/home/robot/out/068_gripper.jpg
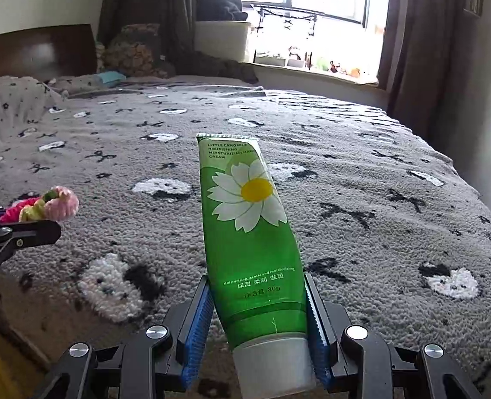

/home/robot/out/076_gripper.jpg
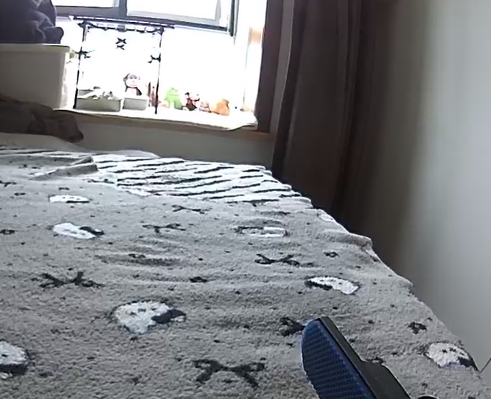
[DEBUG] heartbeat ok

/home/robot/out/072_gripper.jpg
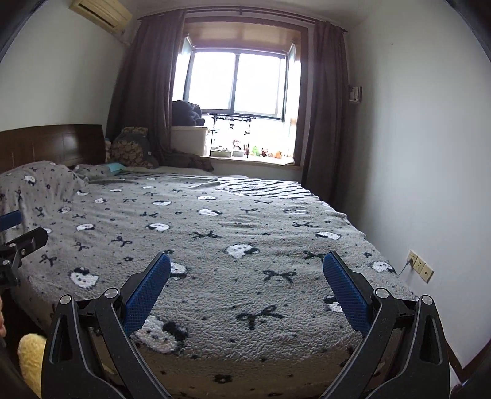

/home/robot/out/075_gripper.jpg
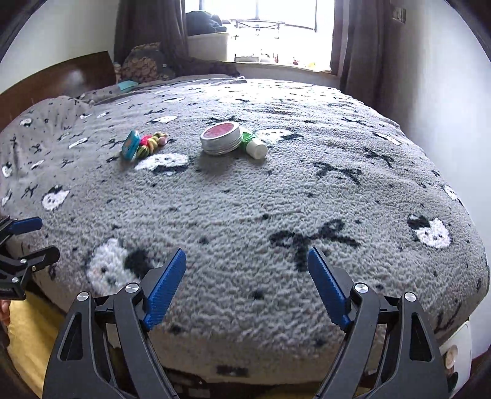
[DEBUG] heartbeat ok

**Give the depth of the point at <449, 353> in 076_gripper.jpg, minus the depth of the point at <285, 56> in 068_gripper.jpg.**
-124.3 centimeters.

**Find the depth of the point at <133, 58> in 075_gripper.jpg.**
111.6 centimeters.

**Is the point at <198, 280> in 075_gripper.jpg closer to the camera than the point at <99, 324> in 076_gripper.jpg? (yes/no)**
Yes.

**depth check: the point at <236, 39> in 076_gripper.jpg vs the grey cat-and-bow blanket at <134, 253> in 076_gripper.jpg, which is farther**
The point at <236, 39> in 076_gripper.jpg.

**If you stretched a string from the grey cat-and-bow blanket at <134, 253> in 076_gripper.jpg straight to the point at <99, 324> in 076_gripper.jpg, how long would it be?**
22.9 centimeters.

